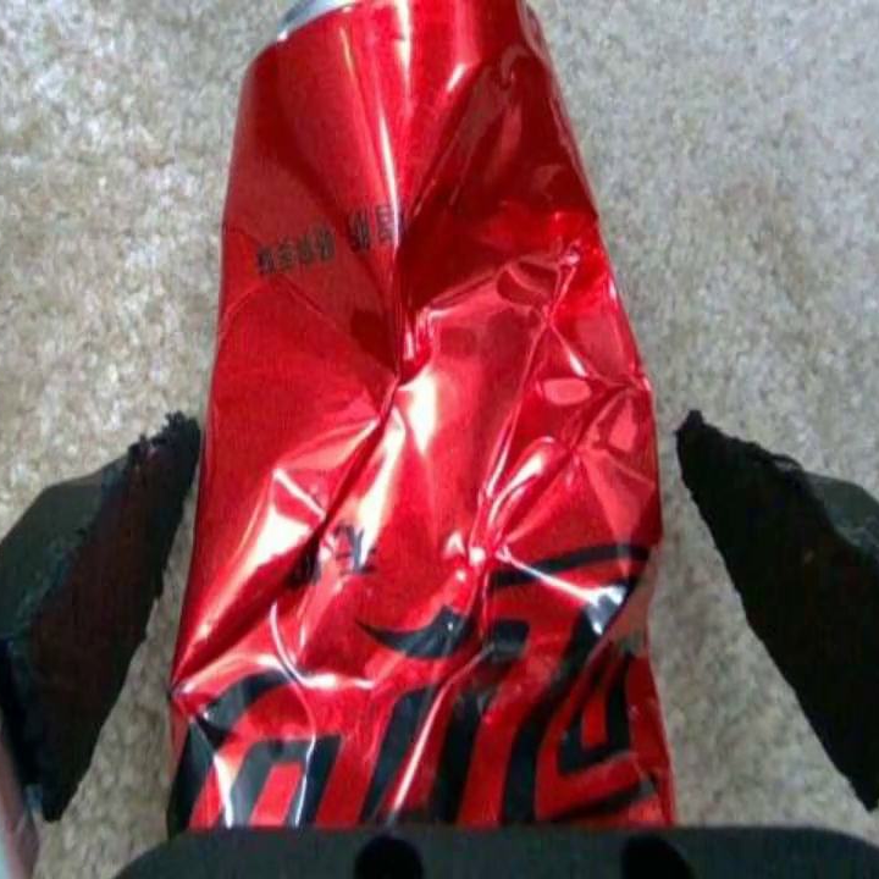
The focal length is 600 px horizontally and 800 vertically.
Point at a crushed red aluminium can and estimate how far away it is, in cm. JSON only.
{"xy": [413, 633], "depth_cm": 9.0}
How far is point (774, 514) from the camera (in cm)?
9.6
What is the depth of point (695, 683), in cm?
12.6
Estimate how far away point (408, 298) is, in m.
0.099
